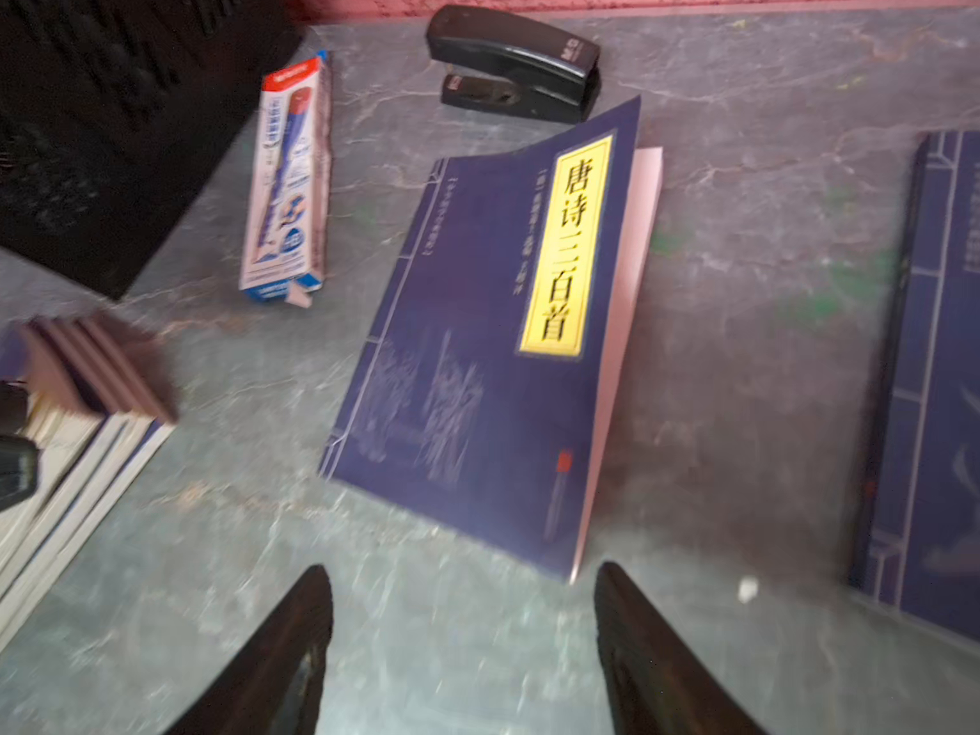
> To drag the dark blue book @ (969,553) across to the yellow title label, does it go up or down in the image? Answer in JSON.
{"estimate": "up"}
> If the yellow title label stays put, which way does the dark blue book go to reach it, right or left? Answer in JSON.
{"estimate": "left"}
